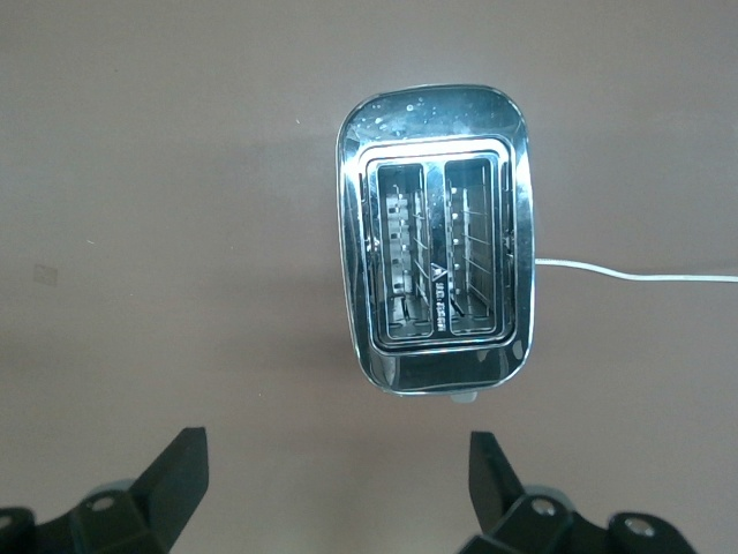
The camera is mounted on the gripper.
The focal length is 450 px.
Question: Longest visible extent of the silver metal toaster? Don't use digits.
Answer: Twenty-five centimetres

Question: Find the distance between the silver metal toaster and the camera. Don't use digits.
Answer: Thirty-six centimetres

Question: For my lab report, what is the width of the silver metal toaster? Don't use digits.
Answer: Fifteen centimetres

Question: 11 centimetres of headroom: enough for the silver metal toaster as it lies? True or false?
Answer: False

